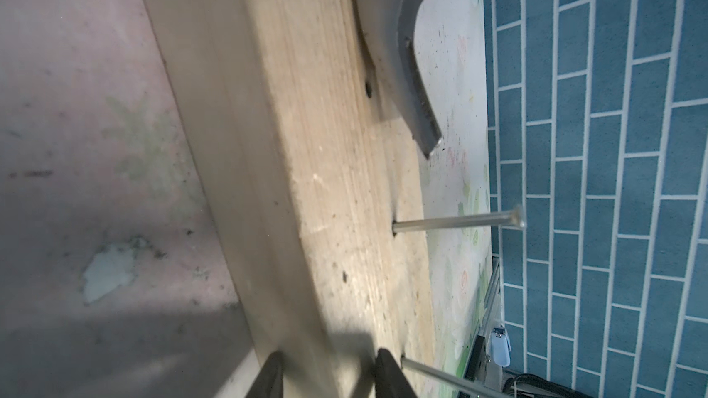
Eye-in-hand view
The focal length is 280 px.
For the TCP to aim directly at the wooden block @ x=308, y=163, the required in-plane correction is 5 mm left and 64 mm up.
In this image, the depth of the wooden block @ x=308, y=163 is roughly 68 mm.
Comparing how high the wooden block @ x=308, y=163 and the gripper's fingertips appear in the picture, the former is higher.
